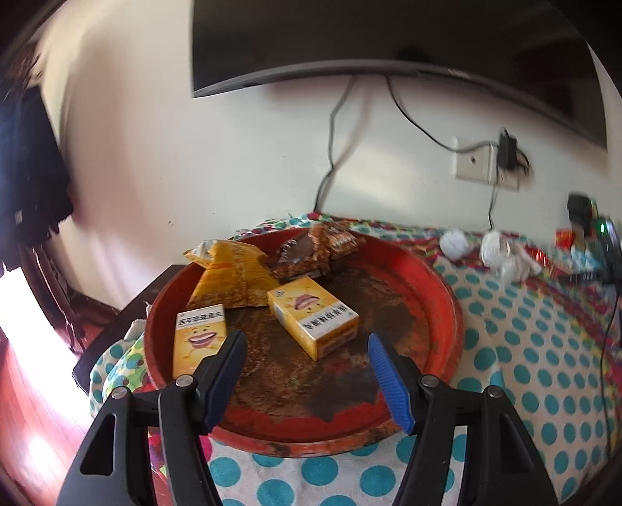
The real-world width of the yellow medicine box @ (316, 318) is close to 56 mm.
From the camera's viewpoint, the closer of the yellow medicine box @ (316, 318) and the red round tray @ (292, 404) is the red round tray.
